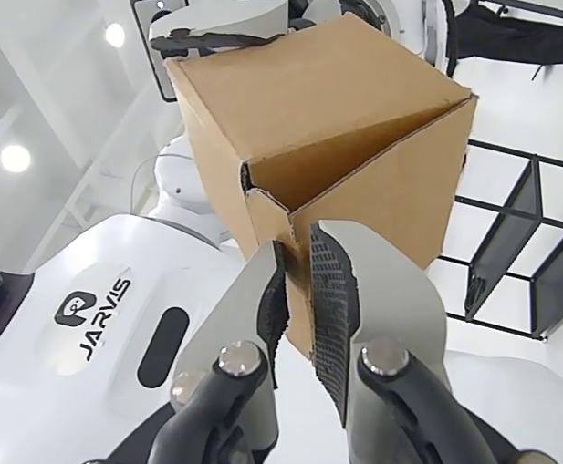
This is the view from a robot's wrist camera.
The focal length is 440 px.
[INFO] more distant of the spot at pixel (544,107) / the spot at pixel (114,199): spot at pixel (114,199)
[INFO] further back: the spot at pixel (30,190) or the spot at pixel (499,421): spot at pixel (30,190)
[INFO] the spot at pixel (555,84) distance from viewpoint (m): 2.7
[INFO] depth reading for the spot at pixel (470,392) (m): 0.4
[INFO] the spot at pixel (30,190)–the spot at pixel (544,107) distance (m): 4.6
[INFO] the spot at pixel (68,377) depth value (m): 0.4
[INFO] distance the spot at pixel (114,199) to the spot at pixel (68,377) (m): 5.0
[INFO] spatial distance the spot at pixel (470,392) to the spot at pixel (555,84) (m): 3.0
